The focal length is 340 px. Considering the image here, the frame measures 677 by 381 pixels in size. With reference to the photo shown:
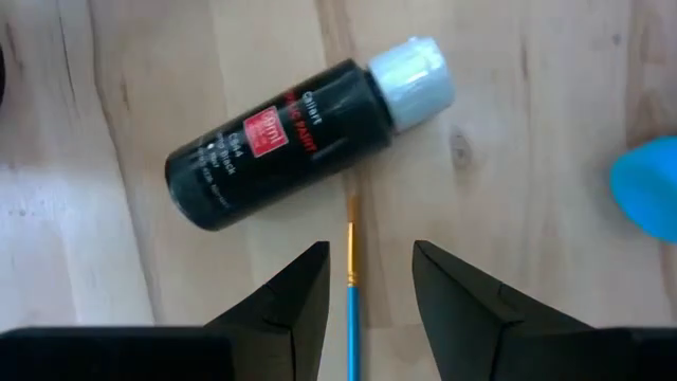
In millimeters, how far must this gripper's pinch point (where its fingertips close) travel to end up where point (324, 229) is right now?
36

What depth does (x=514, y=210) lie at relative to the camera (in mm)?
133

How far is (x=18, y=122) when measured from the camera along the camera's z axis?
15.3cm

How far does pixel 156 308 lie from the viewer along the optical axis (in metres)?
0.152

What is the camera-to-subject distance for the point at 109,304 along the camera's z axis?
15.5 cm

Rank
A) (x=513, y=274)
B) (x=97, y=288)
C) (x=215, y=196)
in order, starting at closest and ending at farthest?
1. (x=215, y=196)
2. (x=513, y=274)
3. (x=97, y=288)

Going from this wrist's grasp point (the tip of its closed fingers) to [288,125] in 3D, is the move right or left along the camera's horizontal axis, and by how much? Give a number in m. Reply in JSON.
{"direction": "left", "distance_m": 0.027}

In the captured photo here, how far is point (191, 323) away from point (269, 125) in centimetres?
9.9

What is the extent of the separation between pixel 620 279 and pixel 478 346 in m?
0.103

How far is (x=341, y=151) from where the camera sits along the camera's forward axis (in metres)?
0.110

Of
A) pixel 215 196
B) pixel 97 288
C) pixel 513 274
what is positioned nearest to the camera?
pixel 215 196

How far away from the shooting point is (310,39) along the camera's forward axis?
0.137 metres

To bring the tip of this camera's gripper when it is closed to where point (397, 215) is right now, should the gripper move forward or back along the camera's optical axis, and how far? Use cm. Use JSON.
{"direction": "forward", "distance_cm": 2.8}

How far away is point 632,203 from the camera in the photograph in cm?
12.0

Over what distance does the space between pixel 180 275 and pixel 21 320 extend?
0.084 meters

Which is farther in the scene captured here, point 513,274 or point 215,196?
point 513,274

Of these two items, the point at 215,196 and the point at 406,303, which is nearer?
the point at 215,196

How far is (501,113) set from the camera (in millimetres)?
130

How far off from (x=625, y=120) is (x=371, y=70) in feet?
0.321

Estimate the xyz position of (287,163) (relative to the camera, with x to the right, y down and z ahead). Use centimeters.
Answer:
(-1.7, -1.0, 11.0)

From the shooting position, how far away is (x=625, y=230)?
5.06 inches

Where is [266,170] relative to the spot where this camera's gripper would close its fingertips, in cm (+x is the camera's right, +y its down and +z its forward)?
(-3.4, -2.6, 0.1)

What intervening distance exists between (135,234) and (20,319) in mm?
73

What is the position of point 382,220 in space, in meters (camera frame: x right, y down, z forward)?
(0.017, 0.011, 0.138)

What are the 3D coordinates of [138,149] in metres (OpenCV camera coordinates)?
(-0.088, -0.019, 0.148)

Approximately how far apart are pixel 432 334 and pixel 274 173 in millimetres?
66

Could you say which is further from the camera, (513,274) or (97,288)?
(97,288)
